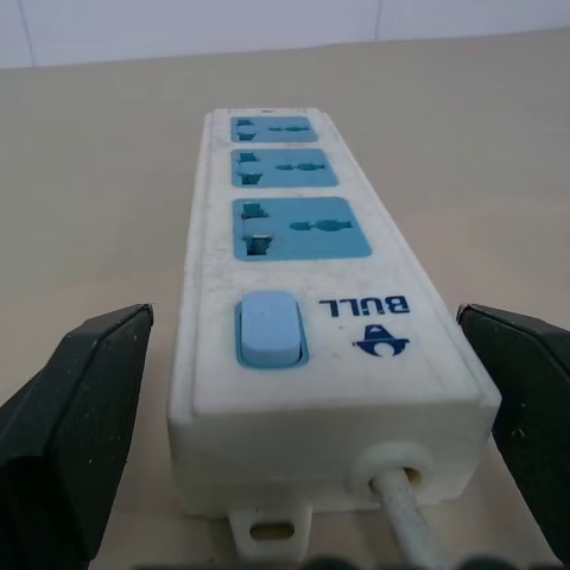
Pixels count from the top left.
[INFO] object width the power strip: 5.3 centimeters
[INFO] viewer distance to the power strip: 8.1 centimeters
